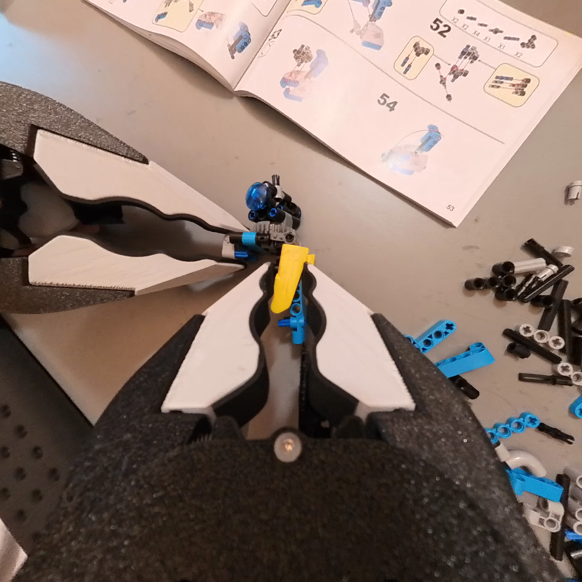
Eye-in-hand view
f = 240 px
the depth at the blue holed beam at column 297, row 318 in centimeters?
14.4

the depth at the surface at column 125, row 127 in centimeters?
20.1

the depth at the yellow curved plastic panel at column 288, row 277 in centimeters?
13.4

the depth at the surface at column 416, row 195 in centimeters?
15.8

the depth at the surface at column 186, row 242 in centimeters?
18.9

